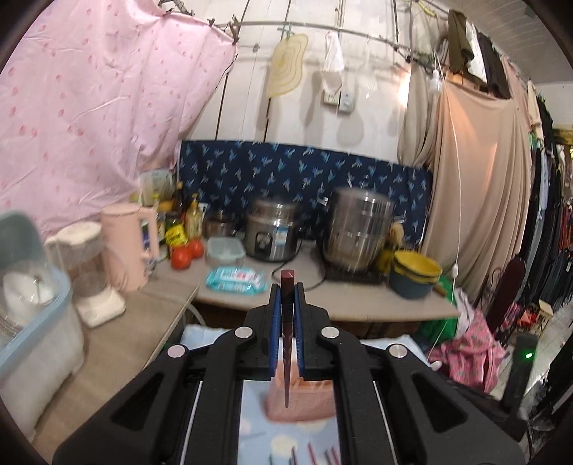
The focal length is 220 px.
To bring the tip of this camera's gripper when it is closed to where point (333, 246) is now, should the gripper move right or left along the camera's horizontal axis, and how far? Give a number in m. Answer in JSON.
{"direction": "right", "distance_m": 0.192}

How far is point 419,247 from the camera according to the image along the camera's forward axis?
1092mm

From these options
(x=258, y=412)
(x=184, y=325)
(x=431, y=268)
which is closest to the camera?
(x=258, y=412)

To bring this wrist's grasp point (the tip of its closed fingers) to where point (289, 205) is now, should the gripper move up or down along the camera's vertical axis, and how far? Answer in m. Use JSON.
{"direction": "up", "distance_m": 0.143}

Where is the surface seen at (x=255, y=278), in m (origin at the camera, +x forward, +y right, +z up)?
(0.747, -0.110, -0.161)

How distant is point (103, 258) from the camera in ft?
1.47

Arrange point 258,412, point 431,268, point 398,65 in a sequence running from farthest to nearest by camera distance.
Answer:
1. point 398,65
2. point 431,268
3. point 258,412

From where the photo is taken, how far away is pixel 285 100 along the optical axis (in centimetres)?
108.8

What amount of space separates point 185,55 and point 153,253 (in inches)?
35.27

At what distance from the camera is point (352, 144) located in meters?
1.16

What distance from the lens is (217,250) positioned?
83.4 cm

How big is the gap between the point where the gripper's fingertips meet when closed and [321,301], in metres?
0.64

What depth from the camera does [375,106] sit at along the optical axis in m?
1.09

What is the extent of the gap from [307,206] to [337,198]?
12.65 inches

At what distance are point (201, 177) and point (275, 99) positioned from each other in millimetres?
609

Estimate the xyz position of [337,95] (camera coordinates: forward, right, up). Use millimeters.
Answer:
(1043, 286, 769)

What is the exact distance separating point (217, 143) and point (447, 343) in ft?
5.23

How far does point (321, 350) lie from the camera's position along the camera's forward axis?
0.07 metres

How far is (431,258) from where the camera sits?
1088mm

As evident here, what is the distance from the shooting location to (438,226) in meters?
1.03

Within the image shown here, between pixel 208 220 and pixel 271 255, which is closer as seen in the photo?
pixel 271 255

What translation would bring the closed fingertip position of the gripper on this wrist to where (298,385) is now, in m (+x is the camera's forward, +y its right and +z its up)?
(0.147, 0.018, -0.200)

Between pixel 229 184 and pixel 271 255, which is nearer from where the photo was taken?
pixel 271 255

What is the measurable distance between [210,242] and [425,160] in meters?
1.25

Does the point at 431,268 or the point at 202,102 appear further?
the point at 202,102

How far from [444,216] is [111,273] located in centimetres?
150.1

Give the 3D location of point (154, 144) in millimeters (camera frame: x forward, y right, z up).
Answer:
(822, -609, 404)
